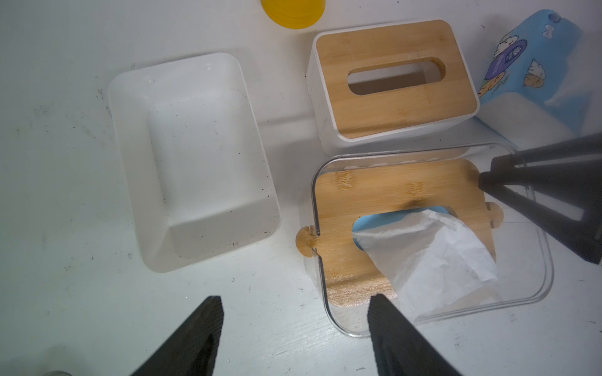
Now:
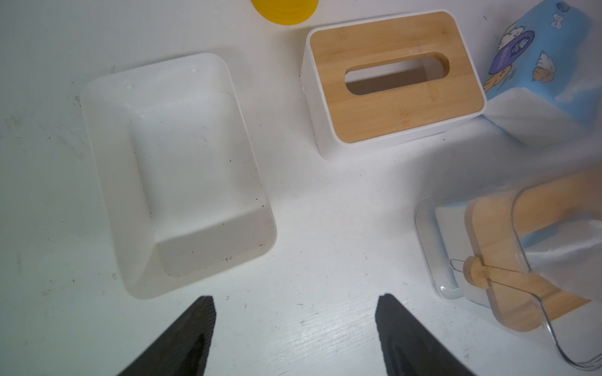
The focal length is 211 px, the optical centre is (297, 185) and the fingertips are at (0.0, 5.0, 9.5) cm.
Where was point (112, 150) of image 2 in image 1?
[133, 139]
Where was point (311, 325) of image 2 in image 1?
[310, 308]
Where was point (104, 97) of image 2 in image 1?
[127, 91]
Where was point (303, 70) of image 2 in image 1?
[309, 70]
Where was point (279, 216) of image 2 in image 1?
[283, 206]
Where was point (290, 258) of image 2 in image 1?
[292, 245]
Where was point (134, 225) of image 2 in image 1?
[150, 208]
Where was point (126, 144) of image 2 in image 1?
[144, 134]
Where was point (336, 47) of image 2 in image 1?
[340, 50]
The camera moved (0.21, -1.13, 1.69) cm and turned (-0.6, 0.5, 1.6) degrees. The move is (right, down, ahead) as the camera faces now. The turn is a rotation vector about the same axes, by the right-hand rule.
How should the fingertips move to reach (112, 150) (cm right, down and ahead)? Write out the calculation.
Same point in image 1: (133, 139)
Lens distortion: small
Without the rotation = (133, 139) rotated by (0.6, -0.5, -1.6) degrees = (128, 141)
Parallax in x = 128 - 112 = 16 px
Pixels from centre = 128 - 297 = -169 px
Depth = (focal length × move right - pixels from centre × move ahead) / parallax = (211 × 0.21 - (-169) × 1.69) / 16 = (44.31 - (-285.61)) / 16 = 329.92 / 16 = 20.6 cm
Right of the camera ≈ -18.0 cm
Down from the camera ≈ -3.2 cm
From the fingertips = (right, down, depth) - fingertips = (-18.0, -3.2, 20.6) - (0.0, 5.0, 9.5) = (-18.0, -8.2, 11.1) cm
If I closed now, would that point be between the fingertips? no
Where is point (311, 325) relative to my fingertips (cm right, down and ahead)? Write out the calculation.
Same point in image 1: (310, 308)
Lens distortion: small
Without the rotation = (310, 308) rotated by (0.6, -0.5, -1.6) degrees = (311, 305)
Parallax in y = 305 - 325 = -20 px
Pixels from centre = 305 - 185 = 120 px
Depth = (focal length × move down - pixels from centre × move ahead) / parallax = (211 × (-1.13) - 120 × 1.69) / (-20) = (-238.43 - 202.8) / (-20) = -441.23 / (-20) = 22.1 cm
Right of the camera ≈ 1.5 cm
Down from the camera ≈ 13.7 cm
From the fingertips = (right, down, depth) - fingertips = (1.5, 13.7, 22.1) - (0.0, 5.0, 9.5) = (1.5, 8.7, 12.6) cm
If I closed now, would that point be between the fingertips? no
